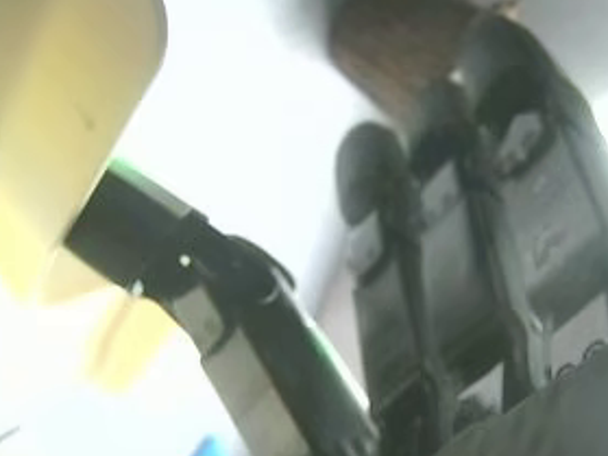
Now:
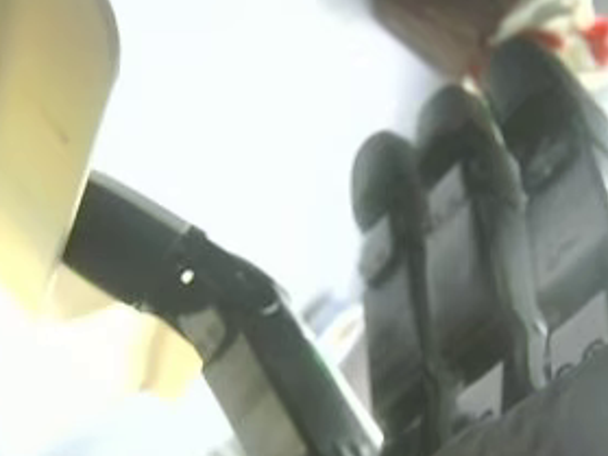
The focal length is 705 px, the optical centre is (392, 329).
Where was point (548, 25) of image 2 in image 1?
hidden
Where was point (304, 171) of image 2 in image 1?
[256, 199]
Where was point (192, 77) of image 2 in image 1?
[156, 109]
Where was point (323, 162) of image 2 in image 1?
[275, 191]
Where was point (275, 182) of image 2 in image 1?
[228, 208]
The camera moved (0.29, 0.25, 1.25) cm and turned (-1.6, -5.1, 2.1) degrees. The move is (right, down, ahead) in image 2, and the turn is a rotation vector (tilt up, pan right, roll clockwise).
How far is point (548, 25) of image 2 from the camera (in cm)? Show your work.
Match in image 1: hidden, so can't triangulate
Estimated depth ≈ 21.6 cm
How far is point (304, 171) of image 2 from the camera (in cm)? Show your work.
Match in image 1: (256, 199)
Lens distortion: small
Corrected for the turn = (256, 199) rotated by (1.6, 5.1, -2.1) degrees = (315, 184)
Shift in y = 184 - 171 = 13 px
Pixels from centre = 184 - 329 = -145 px
Depth = (focal length × move down - pixels from centre × move ahead) / shift = (705 × 0.25 - (-145) × 1.25) / 13 = (176.25 - (-181.25)) / 13 = 357.5 / 13 = 27.5 cm
